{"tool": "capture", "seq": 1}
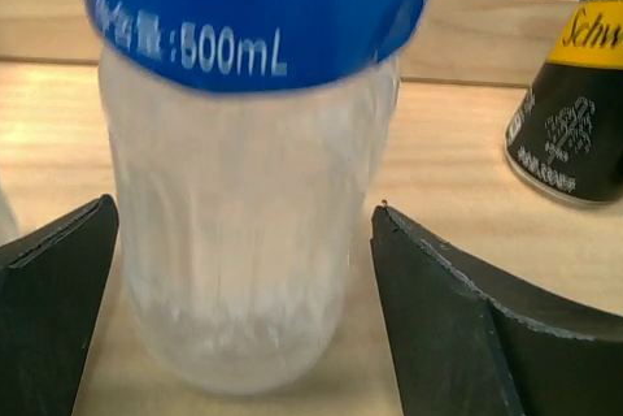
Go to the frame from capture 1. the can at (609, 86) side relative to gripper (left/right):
right
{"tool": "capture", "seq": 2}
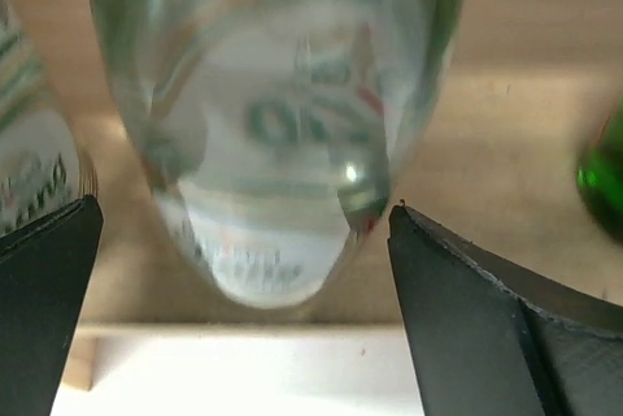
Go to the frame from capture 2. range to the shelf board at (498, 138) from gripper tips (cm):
11
